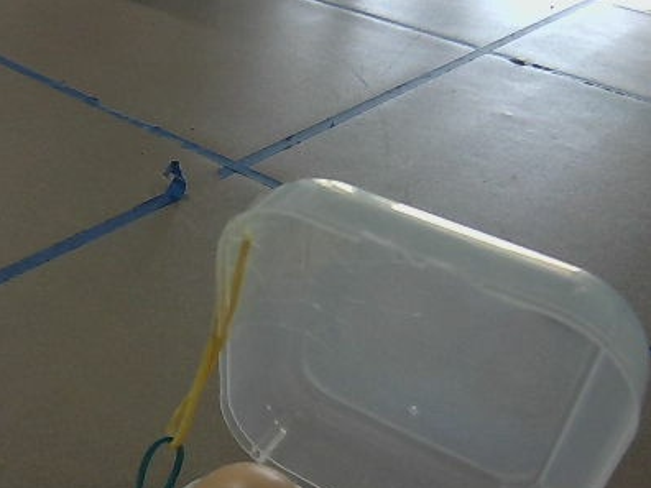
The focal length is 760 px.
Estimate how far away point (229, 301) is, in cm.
19.6
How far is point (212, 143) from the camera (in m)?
0.53
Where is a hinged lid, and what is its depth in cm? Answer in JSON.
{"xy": [424, 368], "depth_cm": 19.8}
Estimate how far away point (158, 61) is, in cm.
65.3
